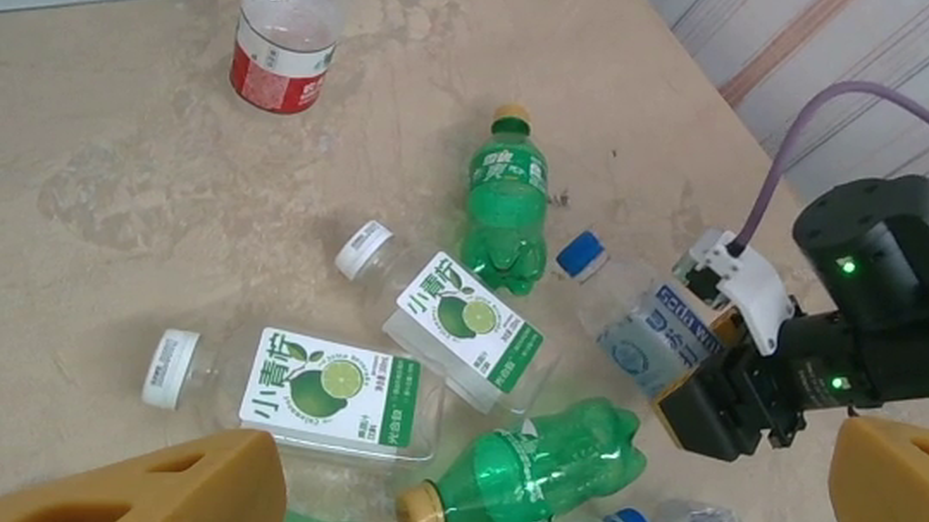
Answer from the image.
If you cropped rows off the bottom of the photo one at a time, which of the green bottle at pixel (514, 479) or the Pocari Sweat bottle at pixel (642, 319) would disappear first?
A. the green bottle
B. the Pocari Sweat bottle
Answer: A
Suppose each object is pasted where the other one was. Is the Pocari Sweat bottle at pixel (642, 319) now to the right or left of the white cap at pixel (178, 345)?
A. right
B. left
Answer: B
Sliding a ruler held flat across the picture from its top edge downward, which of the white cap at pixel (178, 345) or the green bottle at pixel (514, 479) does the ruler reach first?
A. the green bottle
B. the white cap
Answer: B
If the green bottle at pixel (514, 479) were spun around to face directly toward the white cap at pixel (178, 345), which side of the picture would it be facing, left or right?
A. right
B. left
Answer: B
